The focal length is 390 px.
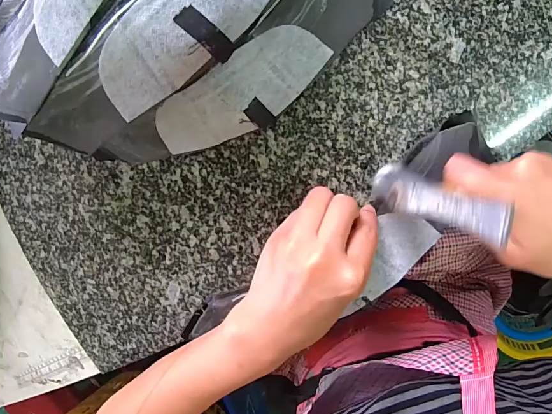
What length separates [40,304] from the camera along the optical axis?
16.06 inches

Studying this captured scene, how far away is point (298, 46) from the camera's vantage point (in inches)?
10.66

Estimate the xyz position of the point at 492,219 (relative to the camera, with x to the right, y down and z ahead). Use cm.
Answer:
(10.6, 0.7, 17.1)

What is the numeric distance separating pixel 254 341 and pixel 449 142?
20.9 centimetres

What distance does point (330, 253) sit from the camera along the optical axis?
237mm

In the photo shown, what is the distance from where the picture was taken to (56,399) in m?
0.864

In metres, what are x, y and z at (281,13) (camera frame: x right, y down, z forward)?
(0.004, -0.139, 0.258)

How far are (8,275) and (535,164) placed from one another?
55.9 centimetres

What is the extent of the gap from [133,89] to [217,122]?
6.6cm

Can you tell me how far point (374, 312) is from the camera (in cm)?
44.1

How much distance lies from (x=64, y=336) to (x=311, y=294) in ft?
1.145

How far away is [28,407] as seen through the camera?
90.0 centimetres

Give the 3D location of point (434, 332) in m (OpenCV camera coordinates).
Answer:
(0.186, 0.150, 0.419)

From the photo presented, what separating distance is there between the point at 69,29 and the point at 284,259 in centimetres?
20.5

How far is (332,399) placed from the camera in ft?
1.132

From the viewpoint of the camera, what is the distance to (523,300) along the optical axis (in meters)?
0.778

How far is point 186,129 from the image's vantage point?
283mm
